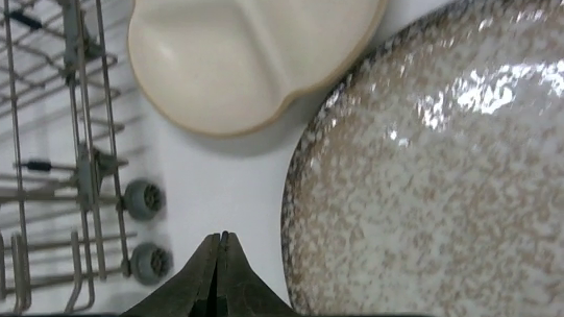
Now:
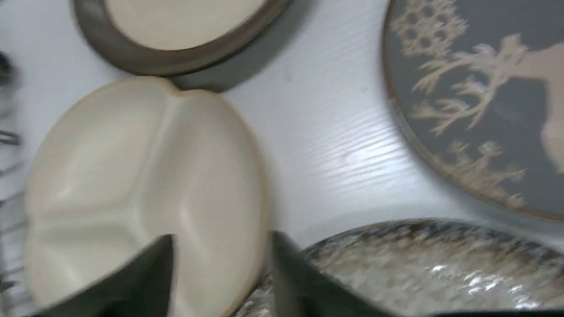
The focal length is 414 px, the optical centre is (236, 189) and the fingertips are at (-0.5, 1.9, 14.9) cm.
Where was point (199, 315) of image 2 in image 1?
[299, 81]
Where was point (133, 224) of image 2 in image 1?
out of view
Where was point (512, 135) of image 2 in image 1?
out of view
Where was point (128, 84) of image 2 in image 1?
out of view
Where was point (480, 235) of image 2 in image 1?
out of view
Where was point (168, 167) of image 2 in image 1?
out of view
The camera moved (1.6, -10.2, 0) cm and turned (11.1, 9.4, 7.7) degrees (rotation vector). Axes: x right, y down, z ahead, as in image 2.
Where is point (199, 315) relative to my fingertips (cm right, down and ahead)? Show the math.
Same point in image 1: (299, 81)
Lens distortion: small
With the camera's turn undone = (299, 81) rotated by (-11.1, -9.4, -7.7) degrees = (221, 161)
Shift in y = 161 - 315 = -154 px
Pixels from centre = 161 - 189 = -28 px
Depth = (focal length * move down - pixels from centre * move ahead) / shift = (414 * (-10.2) - (-28) * 0) / (-154) = (-4222.8 - 0) / (-154) = -4222.8 / (-154) = 27.4 cm
Right of the camera = (x - centre x) * depth / focal length = (199 - 236) * 27.4 / 414 = -2.4 cm
Down from the camera = (y - centre y) * depth / focal length = (315 - 189) * 27.4 / 414 = 8.3 cm
From the fingertips = (right, down, depth) - fingertips = (-2.4, 8.3, 27.4) - (-0.5, 1.9, 14.9) = (-1.9, 6.4, 12.5) cm
Is that point where the fingertips would close? no
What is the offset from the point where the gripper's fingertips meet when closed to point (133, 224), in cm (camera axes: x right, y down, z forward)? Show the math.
Same point in image 1: out of view, so can't triangulate
Depth: about 30.6 cm
Right of the camera = (x - centre x) * depth / focal length = (133 - 236) * 30.6 / 414 = -7.6 cm
Down from the camera = (y - centre y) * depth / focal length = (224 - 189) * 30.6 / 414 = 2.6 cm
From the fingertips = (right, down, depth) - fingertips = (-7.6, 2.6, 30.6) - (-0.5, 1.9, 14.9) = (-7.1, 0.7, 15.7) cm
Is that point where the fingertips would close? no
